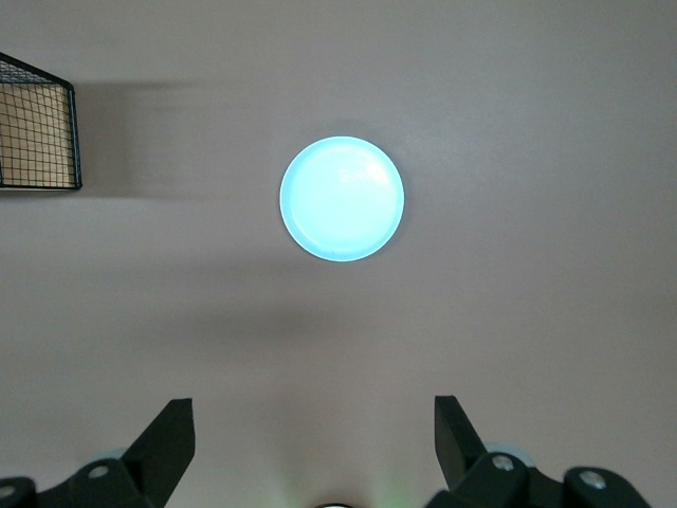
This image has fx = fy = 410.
distance from camera to the point at [218, 258]?
64.8 cm
From this vantage point, how far off is the point at [370, 260]?
64.1 cm
What's the range from the camera to the point at [513, 166]?
61.1 cm
What's the distance to the point at [292, 378] from the camera position?
67.4 cm
the depth at the point at [256, 79]?
60.6 cm
What's the distance to the point at [572, 414] from the camera position?
66.6 cm
From the camera, how far is the point at [216, 123]?
61.6 cm
